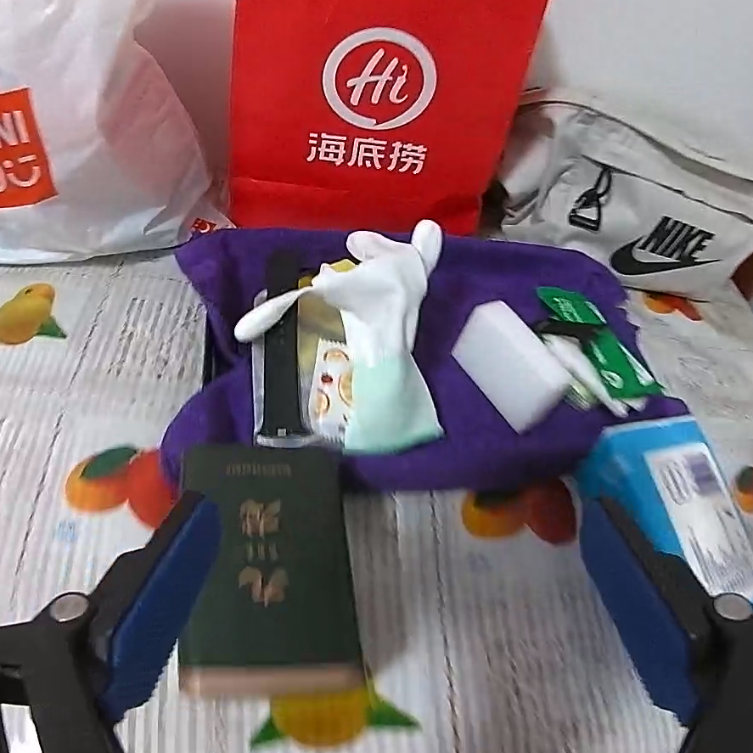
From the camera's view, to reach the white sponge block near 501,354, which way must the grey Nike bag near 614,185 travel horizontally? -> left
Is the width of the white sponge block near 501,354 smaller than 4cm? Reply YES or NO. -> NO.
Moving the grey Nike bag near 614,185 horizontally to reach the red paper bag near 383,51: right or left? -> left
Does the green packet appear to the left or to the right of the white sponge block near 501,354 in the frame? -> right
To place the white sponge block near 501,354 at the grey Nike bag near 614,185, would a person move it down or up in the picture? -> up
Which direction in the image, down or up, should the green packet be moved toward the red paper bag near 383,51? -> up
